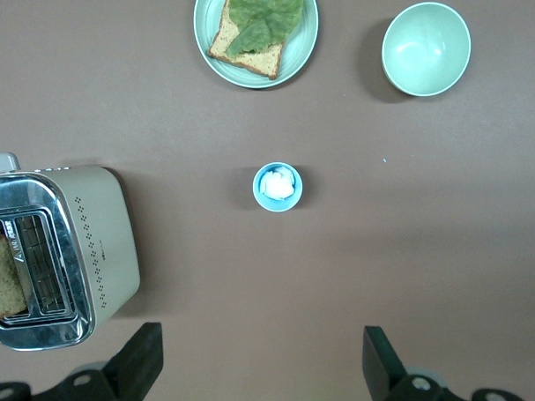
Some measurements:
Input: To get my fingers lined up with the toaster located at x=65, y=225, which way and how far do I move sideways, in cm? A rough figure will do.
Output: With respect to the gripper tips, the lateral displacement of the toaster located at x=65, y=225 is 28 cm left.
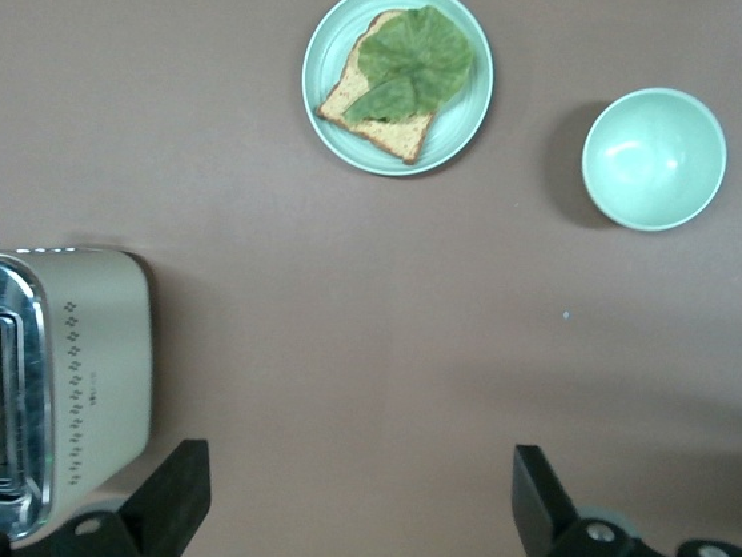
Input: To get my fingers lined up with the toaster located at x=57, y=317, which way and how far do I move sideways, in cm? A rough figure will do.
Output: With respect to the gripper tips, the lateral displacement of the toaster located at x=57, y=317 is 28 cm left.
